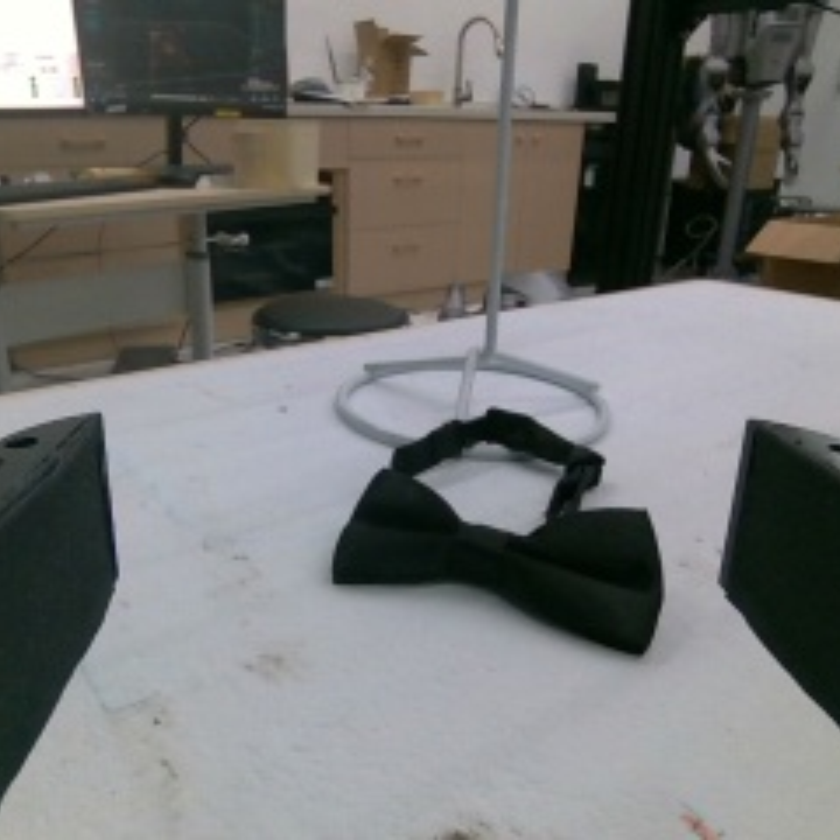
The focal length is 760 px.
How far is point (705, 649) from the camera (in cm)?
21.1
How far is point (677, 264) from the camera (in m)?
3.481
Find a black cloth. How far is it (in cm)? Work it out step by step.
Location: (575, 572)
Endpoints: (369, 485), (655, 553)
Span in pixels = sqrt((655 - 369)**2 + (553 - 485)**2) = 294 px
True span ~ 9.3 cm
Depth = focal length * true span / span in pixels = 760 * 9.3 / 294 = 24.0 cm
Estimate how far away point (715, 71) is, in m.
3.176
